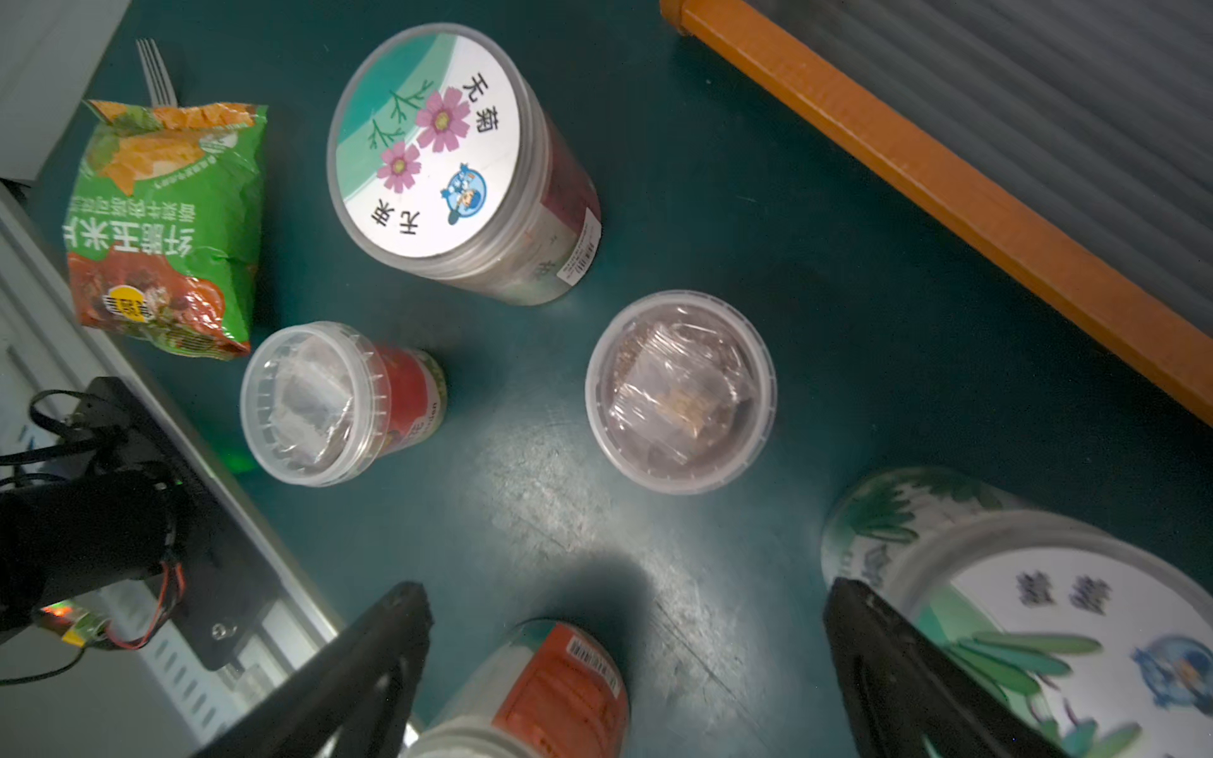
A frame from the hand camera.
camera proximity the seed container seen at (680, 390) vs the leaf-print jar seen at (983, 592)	The leaf-print jar.
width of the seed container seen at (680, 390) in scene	6.9 centimetres.
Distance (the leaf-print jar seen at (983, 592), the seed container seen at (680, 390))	10.0 centimetres.
